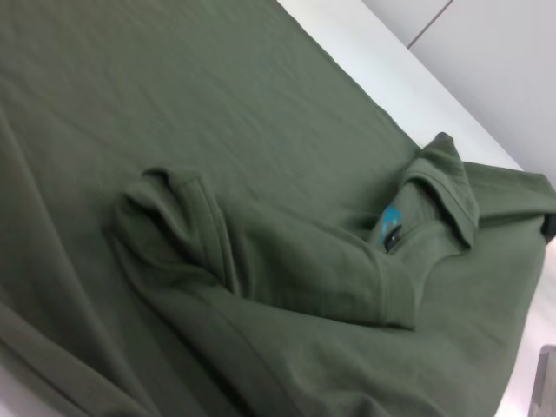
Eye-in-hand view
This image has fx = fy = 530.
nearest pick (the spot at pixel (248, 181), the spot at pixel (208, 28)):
The spot at pixel (248, 181).
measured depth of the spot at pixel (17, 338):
20 centimeters.
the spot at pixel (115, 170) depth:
28 centimeters.
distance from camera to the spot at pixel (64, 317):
21 centimeters.
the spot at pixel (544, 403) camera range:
41 centimeters.
